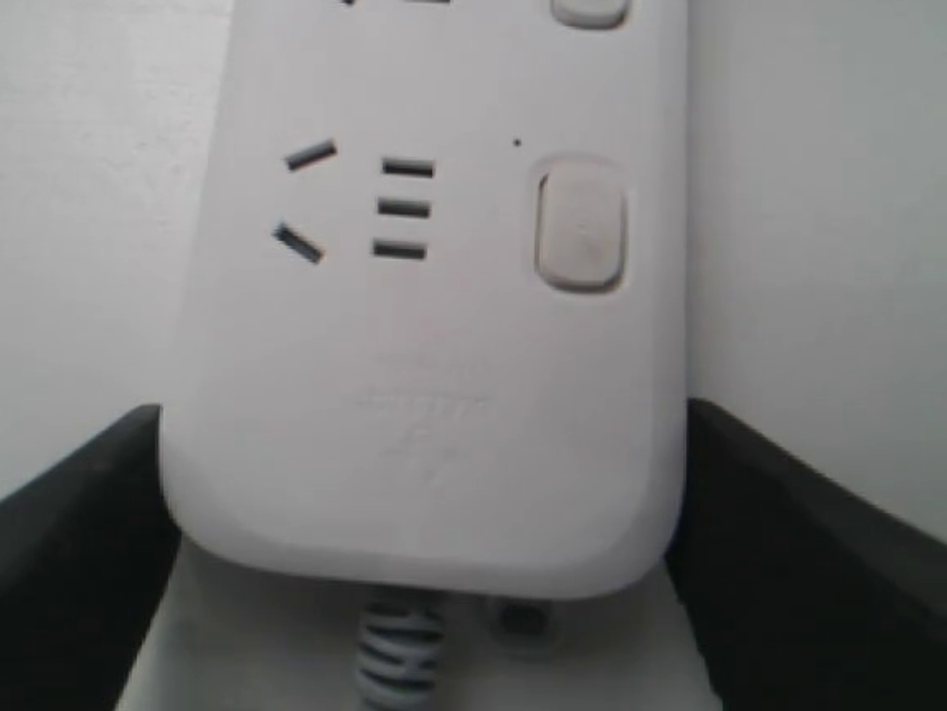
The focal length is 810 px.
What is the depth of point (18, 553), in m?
0.08
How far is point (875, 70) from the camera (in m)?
0.16
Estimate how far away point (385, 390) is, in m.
0.11
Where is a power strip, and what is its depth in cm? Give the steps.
Location: (428, 385)
Endpoints: (195, 255), (683, 259)
Span in the image = sqrt((683 - 195)^2 + (259 - 255)^2) = 488 px
True span: about 6.9 cm
Distance = focal length * true span / span in the image = 810 * 6.9 / 488 = 11.5 cm
